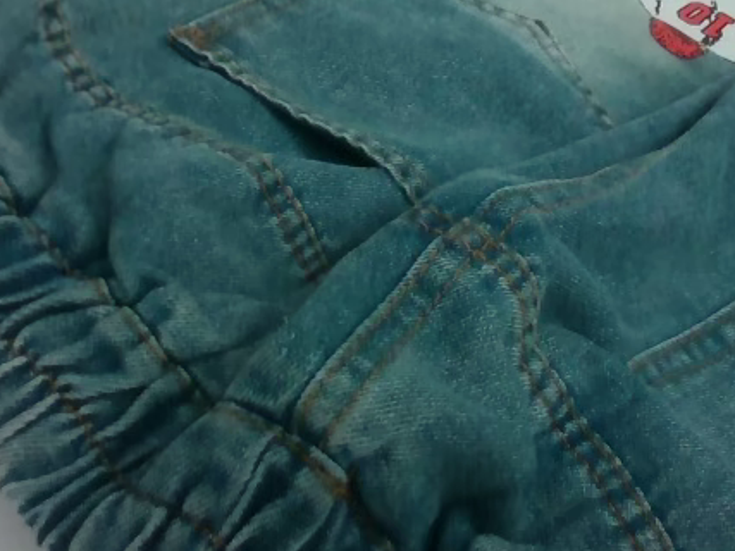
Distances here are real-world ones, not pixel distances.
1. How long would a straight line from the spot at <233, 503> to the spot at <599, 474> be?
distance from the spot at <233, 503> to the spot at <599, 474> is roughly 79 millimetres
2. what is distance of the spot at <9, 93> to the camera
The scene depth at the spot at <9, 93> is 253 millimetres.
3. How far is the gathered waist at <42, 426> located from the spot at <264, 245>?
The estimated distance from the spot at <264, 245> to the gathered waist at <42, 426> is 69 millimetres.
